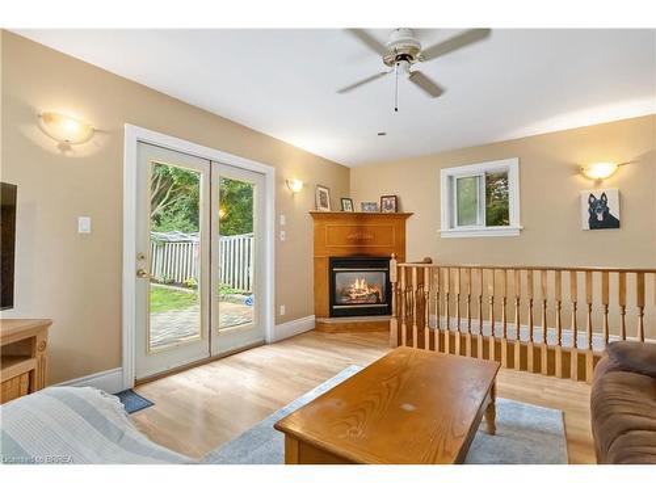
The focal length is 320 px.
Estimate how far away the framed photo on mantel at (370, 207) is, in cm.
498.4
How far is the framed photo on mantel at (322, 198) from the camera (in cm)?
467.2
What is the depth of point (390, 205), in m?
4.908
